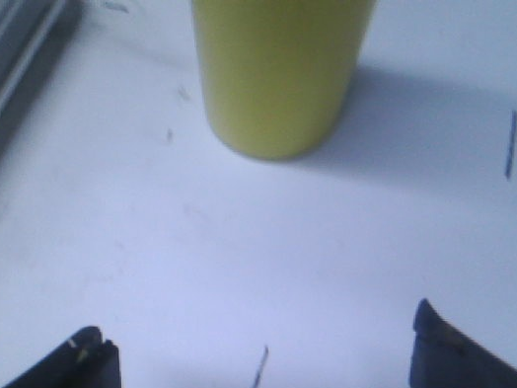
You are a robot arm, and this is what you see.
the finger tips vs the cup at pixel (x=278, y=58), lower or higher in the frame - lower
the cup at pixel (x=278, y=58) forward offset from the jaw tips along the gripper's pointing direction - 8.7 cm
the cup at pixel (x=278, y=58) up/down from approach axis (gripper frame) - up by 6.5 cm
